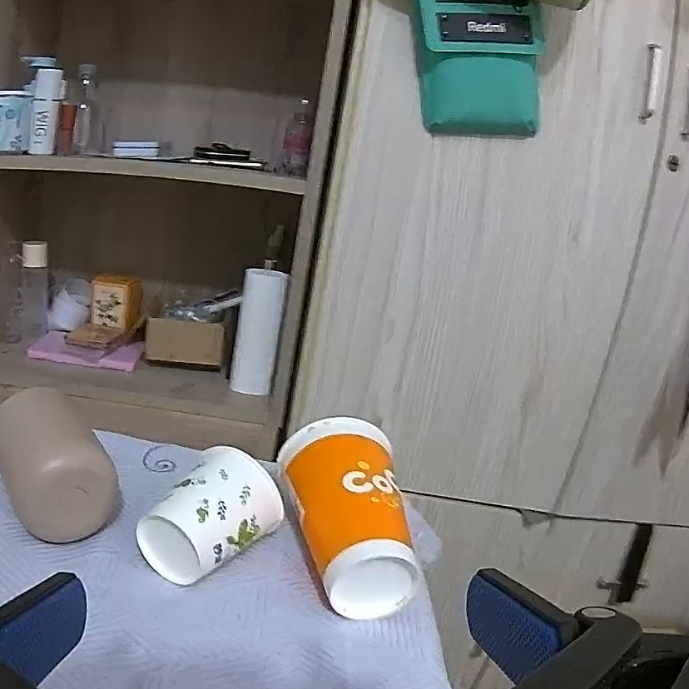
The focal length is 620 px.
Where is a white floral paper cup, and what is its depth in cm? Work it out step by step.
Pixel: (210, 525)
Edges: (142, 556), (267, 471)
Size in the image = √((267 − 142)² + (556 − 471)²) = 151 px
Actual size ≈ 10.1 cm
Depth = focal length × actual size ÷ size in the image = 620 × 10.1 ÷ 151 = 41.5 cm
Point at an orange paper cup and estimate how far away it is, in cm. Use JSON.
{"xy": [354, 515], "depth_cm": 38.9}
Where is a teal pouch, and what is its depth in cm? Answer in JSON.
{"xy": [480, 61], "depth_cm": 54.6}
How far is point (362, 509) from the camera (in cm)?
39.1
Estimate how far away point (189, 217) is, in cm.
100.2
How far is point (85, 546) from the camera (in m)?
0.408
